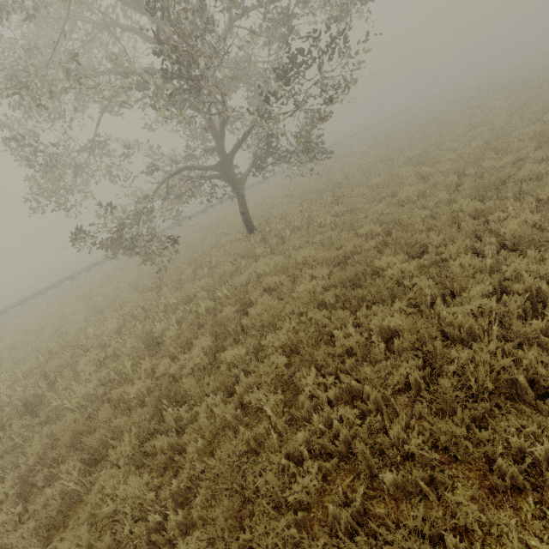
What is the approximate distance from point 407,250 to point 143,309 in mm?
8078

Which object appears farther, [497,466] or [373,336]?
[373,336]

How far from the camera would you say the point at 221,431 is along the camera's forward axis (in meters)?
4.40

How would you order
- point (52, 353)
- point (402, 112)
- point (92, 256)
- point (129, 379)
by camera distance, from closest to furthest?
point (129, 379)
point (52, 353)
point (92, 256)
point (402, 112)

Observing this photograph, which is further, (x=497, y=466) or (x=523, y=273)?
(x=523, y=273)

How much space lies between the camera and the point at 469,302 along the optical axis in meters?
4.49

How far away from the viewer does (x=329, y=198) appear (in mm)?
13547

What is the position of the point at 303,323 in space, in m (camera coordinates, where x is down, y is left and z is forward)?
(1.04, -0.61, 5.80)

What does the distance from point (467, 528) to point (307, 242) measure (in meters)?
8.28

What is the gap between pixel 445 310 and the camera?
4473 mm

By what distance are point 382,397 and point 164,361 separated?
4.49 m

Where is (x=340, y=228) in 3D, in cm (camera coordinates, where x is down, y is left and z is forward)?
(-163, -236, 976)

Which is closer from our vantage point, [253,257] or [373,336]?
[373,336]

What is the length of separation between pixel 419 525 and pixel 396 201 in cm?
943

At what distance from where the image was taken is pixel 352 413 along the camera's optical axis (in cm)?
349

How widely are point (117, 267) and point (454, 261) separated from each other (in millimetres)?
20102

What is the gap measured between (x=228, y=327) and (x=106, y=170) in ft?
28.8

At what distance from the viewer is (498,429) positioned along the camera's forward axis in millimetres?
2994

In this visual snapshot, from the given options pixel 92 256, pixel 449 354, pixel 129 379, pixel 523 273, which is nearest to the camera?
pixel 449 354

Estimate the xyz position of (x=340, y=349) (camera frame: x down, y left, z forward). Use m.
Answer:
(1.21, -1.06, 4.44)

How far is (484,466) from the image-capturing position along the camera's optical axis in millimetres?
2807

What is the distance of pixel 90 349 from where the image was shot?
789 cm

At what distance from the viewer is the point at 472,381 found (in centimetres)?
320
